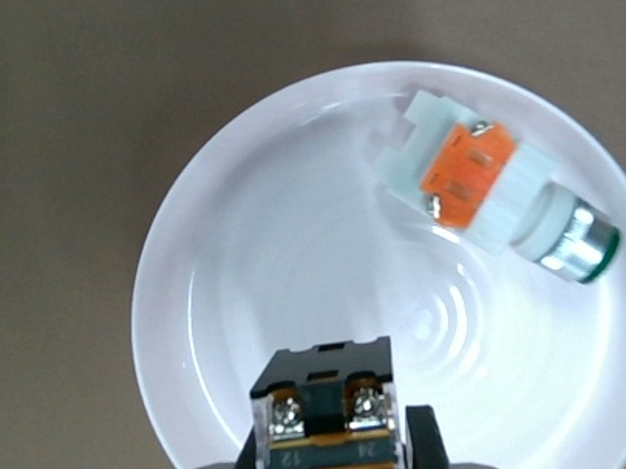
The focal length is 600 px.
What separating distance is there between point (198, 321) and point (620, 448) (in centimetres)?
15.9

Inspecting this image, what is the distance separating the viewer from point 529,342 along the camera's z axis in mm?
217

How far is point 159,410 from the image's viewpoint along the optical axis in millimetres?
218

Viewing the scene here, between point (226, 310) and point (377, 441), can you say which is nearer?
point (377, 441)

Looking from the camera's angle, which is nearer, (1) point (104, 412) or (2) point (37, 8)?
(2) point (37, 8)

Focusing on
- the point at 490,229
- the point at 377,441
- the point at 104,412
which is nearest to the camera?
the point at 377,441

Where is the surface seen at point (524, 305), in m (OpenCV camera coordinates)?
(0.078, 0.026, 0.215)

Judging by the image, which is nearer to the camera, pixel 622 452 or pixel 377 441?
pixel 377 441

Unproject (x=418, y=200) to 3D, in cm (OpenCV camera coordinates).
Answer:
(3.4, -1.1, 18.9)

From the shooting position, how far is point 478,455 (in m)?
0.22

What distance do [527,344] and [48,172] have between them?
0.604 feet

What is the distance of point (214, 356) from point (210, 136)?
0.08m

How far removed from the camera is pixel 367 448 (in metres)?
0.12

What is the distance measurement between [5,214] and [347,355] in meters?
0.15

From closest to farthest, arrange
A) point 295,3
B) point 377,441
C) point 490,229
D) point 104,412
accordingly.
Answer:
point 377,441 < point 490,229 < point 295,3 < point 104,412

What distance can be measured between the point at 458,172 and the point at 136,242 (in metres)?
0.12

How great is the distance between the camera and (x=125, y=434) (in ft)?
0.78

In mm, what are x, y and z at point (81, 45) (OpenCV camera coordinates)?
(-79, -65, 215)

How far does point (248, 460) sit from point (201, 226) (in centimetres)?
9.9

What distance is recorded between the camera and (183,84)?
21.4 centimetres

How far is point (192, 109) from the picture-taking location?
0.706 feet

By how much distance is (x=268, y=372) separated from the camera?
0.436 ft

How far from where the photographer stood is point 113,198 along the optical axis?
0.731 feet
